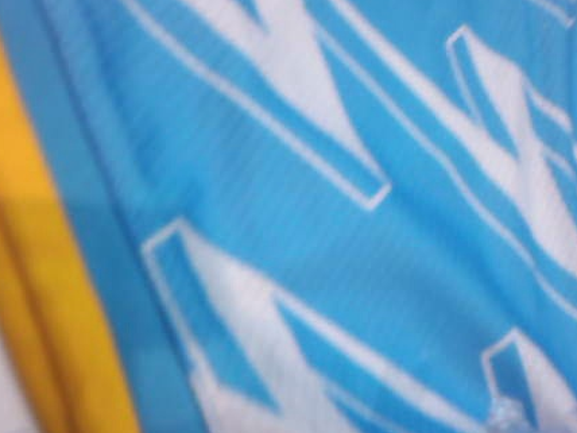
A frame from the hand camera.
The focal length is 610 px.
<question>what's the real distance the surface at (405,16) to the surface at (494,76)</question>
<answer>3.5 cm.</answer>
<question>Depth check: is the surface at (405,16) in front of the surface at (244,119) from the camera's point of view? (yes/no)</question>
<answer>No.</answer>
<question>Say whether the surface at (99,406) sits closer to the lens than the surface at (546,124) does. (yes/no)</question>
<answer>Yes.</answer>
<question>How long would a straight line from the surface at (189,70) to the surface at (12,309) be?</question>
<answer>6.2 cm.</answer>
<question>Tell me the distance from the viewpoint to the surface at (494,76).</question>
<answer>18.6 cm.</answer>
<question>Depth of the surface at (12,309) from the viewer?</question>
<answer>11.3 cm.</answer>
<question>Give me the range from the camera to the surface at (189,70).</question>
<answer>13.8 cm.</answer>
